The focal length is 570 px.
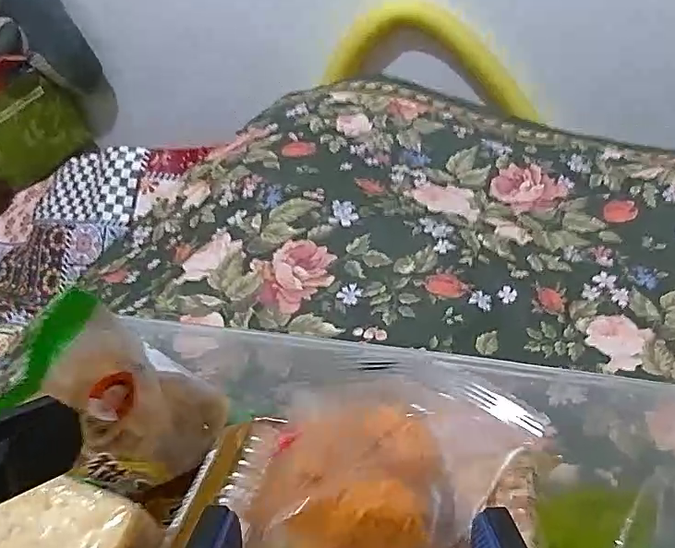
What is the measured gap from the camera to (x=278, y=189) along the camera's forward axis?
16.29 inches

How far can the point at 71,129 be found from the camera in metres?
1.534

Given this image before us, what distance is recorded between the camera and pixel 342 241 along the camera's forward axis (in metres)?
0.355

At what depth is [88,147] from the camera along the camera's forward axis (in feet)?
5.308

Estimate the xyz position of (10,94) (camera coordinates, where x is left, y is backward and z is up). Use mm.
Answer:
(870, -1318, 527)

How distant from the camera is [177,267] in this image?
0.374 metres

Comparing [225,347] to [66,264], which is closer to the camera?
[225,347]

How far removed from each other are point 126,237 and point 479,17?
0.990 m

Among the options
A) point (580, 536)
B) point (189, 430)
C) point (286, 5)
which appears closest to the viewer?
point (580, 536)

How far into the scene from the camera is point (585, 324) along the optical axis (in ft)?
0.998

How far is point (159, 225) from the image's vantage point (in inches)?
18.53

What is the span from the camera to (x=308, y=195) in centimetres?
39.7

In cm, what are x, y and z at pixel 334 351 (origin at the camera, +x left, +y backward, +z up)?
(0.1, -18.4, -2.5)

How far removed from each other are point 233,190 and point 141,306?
5.50 inches

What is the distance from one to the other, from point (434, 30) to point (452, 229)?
99.0 centimetres

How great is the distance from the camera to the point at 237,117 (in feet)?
4.901

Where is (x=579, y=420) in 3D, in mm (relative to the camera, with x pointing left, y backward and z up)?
(-76, -163, -43)

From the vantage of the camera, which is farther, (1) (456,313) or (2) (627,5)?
(2) (627,5)

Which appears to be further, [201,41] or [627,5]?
[201,41]

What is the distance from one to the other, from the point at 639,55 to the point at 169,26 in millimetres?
1129

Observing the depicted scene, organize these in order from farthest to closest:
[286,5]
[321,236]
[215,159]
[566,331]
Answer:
[286,5]
[215,159]
[321,236]
[566,331]

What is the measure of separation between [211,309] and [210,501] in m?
0.187

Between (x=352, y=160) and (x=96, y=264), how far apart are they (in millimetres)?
235
